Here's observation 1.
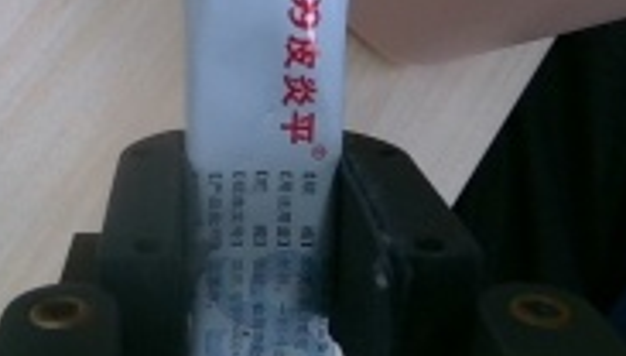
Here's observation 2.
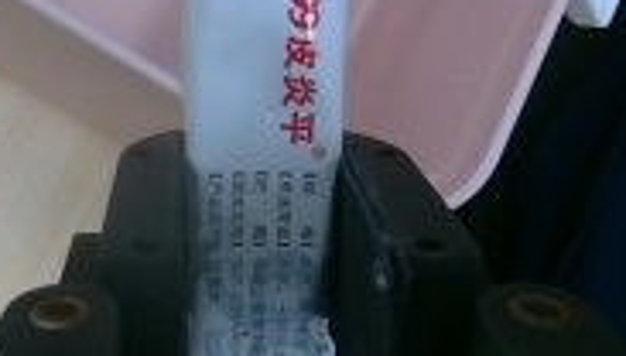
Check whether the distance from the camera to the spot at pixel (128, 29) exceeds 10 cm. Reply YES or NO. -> YES
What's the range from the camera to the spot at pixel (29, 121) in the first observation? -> 20.4 cm
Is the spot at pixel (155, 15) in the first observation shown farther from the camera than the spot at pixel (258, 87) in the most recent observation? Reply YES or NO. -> YES
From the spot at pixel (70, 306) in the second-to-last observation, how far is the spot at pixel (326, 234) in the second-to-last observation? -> 3.9 cm
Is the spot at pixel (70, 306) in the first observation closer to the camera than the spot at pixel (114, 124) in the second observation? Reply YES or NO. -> YES
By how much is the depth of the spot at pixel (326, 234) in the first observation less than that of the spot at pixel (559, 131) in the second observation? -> 30.3 cm
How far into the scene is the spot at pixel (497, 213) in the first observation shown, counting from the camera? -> 36.7 cm
